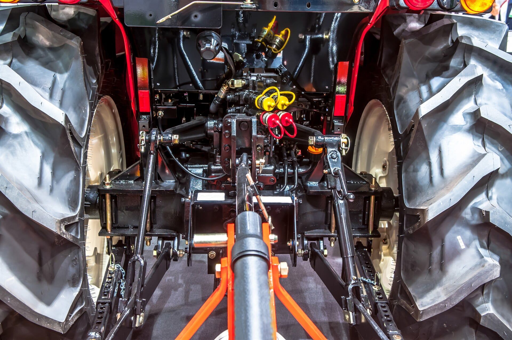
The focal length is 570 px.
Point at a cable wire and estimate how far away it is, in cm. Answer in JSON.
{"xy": [182, 165], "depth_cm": 203.5}
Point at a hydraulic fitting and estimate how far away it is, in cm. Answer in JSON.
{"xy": [264, 35], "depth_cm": 209.4}
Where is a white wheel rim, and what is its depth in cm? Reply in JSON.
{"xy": [96, 171], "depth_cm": 213.0}
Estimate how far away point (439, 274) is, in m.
1.574
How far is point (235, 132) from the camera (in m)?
1.741
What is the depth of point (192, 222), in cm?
182.2
